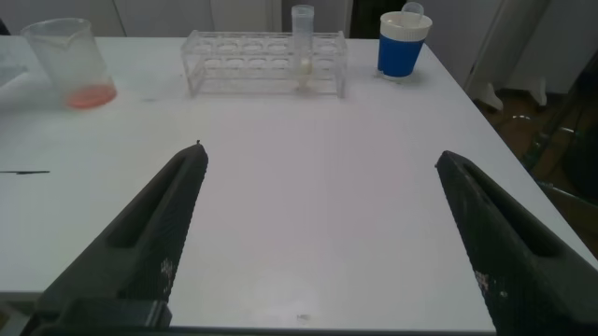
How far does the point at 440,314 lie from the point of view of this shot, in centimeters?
23.6 cm
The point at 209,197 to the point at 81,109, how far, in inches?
11.1 in
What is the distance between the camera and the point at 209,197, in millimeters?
322 mm
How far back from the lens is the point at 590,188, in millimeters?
1235 mm
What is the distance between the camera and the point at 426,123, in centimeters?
42.0 cm
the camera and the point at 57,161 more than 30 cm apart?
yes
